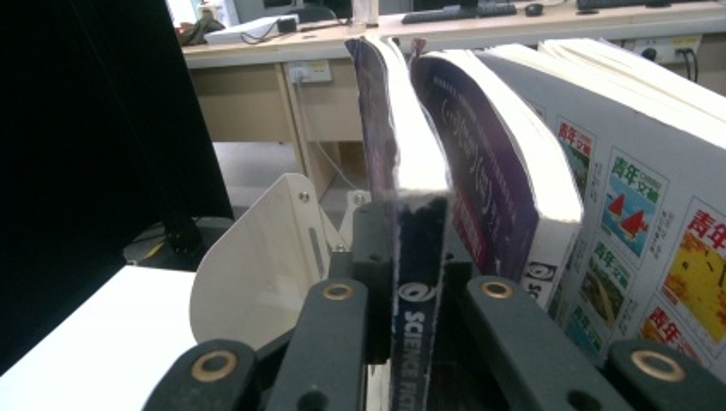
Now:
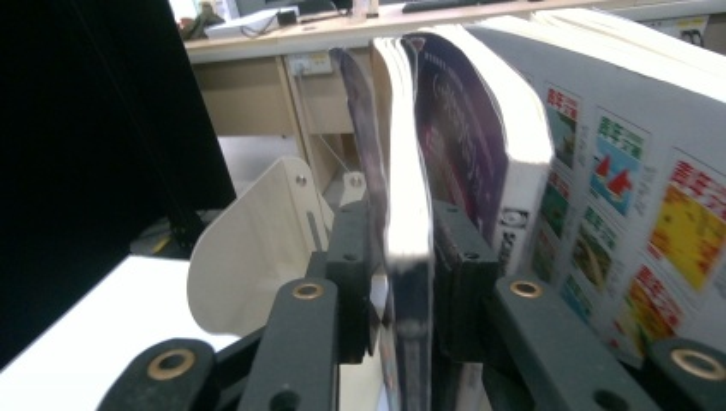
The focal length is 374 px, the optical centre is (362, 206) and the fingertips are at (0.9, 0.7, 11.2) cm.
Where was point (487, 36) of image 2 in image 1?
[497, 65]
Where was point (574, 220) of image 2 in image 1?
[584, 253]
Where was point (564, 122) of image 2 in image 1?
[576, 157]
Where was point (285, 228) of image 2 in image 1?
[286, 243]
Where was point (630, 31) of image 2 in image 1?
[644, 70]
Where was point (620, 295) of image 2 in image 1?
[632, 333]
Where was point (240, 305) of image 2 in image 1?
[241, 319]
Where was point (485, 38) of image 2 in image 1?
[495, 67]
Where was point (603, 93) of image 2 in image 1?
[619, 134]
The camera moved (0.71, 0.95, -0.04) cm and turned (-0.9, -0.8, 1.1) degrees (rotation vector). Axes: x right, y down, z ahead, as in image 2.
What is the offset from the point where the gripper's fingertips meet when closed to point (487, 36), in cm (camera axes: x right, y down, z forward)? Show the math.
In image 1: (497, 65)
Lens distortion: small
Corrected for the turn = (497, 65) rotated by (0.9, 0.8, -1.1) degrees = (501, 55)
Disparity in y = 55 - 36 = 19 px
Pixels from centre = 55 - 206 = -151 px
Depth = (focal length * move down - pixels from centre * move ahead) / disparity = (374 * 0.95 - (-151) * (-0.04)) / 19 = (355.3 - 6.04) / 19 = 349.26 / 19 = 18.4 cm
Right of the camera = (x - centre x) * depth / focal length = (487 - 362) * 18.4 / 374 = 6.1 cm
Down from the camera = (y - centre y) * depth / focal length = (36 - 206) * 18.4 / 374 = -8.4 cm
Offset = (right, down, depth) - fingertips = (6.1, -8.4, 18.4) - (0.9, 0.7, 11.2) = (5.2, -9.1, 7.2) cm
Between the fingers? no
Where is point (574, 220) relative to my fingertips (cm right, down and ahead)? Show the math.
In image 1: (584, 253)
Lens distortion: small
Corrected for the turn = (584, 253) rotated by (0.9, 0.8, -1.1) degrees = (592, 243)
Disparity in y = 243 - 220 = 23 px
Pixels from centre = 243 - 206 = 37 px
Depth = (focal length * move down - pixels from centre * move ahead) / disparity = (374 * 0.95 - 37 * (-0.04)) / 23 = (355.3 - (-1.48)) / 23 = 356.78 / 23 = 15.5 cm
Right of the camera = (x - centre x) * depth / focal length = (574 - 362) * 15.5 / 374 = 8.8 cm
Down from the camera = (y - centre y) * depth / focal length = (220 - 206) * 15.5 / 374 = 0.6 cm
Offset = (right, down, depth) - fingertips = (8.8, 0.6, 15.5) - (0.9, 0.7, 11.2) = (7.9, -0.1, 4.3) cm
Between the fingers? no
